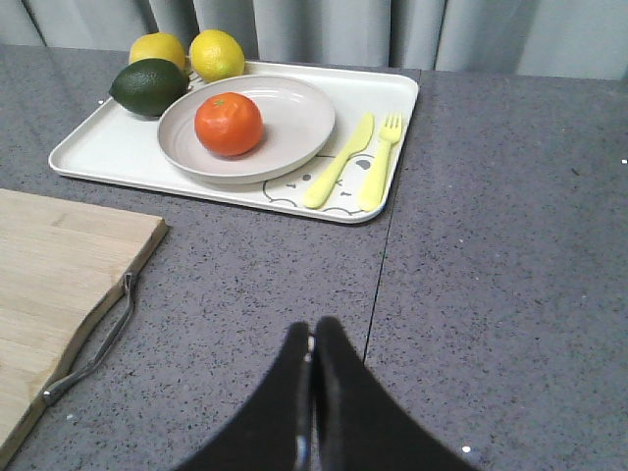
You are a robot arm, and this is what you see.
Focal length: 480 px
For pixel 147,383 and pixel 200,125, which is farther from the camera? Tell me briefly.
Pixel 200,125.

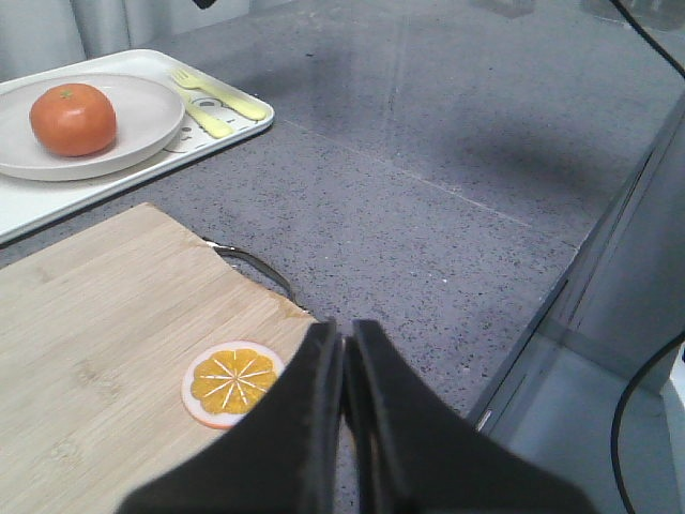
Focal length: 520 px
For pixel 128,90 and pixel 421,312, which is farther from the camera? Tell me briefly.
Pixel 128,90.

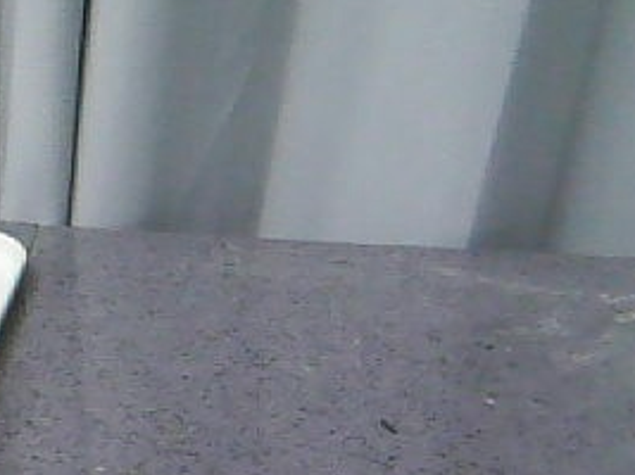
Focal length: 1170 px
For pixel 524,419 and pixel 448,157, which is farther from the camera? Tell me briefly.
Pixel 448,157.

